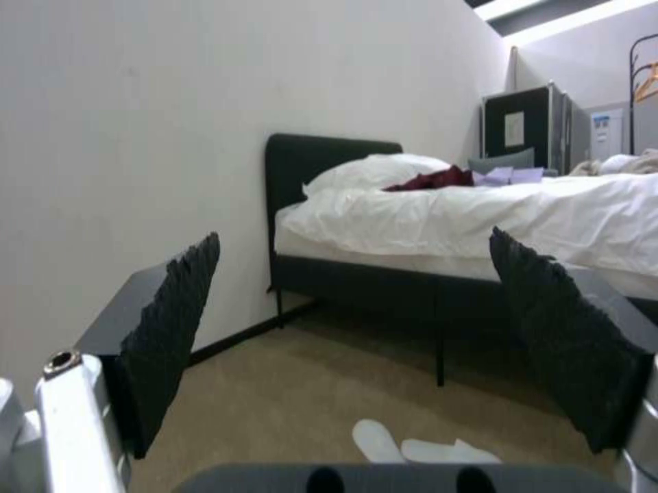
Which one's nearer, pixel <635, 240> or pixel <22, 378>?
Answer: pixel <635, 240>
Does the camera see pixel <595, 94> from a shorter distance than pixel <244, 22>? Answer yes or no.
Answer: no
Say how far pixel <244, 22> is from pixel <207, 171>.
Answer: 0.59 metres
